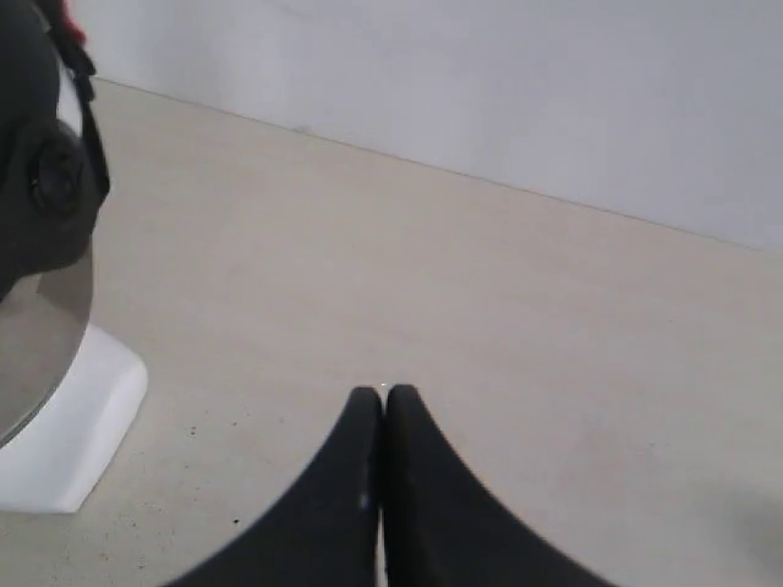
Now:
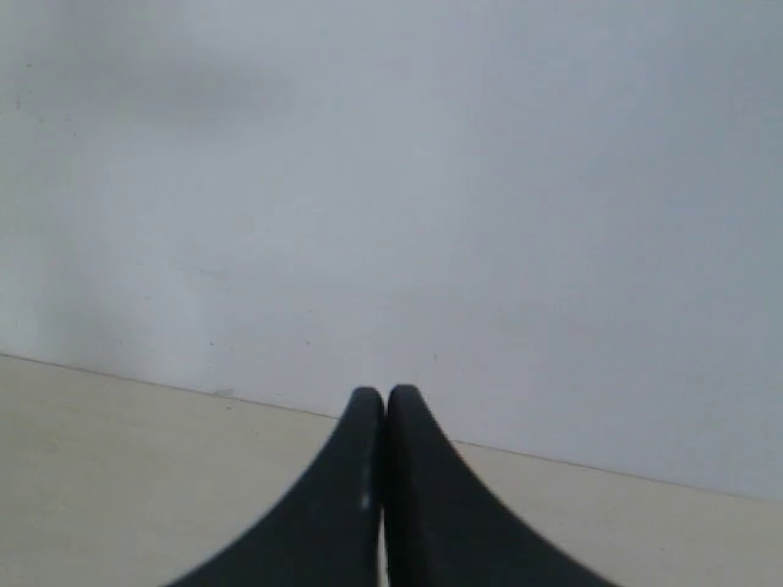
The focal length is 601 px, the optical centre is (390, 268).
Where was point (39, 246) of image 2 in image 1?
out of view
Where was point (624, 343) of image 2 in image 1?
[698, 90]
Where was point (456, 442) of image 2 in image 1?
[522, 179]
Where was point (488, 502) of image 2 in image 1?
on the gripper
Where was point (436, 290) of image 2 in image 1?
[524, 30]
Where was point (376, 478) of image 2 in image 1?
on the gripper
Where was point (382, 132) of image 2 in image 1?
out of view
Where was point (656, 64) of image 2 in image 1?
out of view
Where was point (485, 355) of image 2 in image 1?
[561, 98]
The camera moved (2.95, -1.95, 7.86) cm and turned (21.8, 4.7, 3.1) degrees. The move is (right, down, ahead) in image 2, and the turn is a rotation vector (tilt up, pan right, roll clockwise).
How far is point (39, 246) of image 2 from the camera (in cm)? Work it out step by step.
Match in image 1: out of view, so can't triangulate
Depth by eye ≈ 57.8 cm
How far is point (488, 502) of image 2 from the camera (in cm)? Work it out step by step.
Match in image 1: it moves with the camera, so can't triangulate
Depth by eye ≈ 7.8 cm
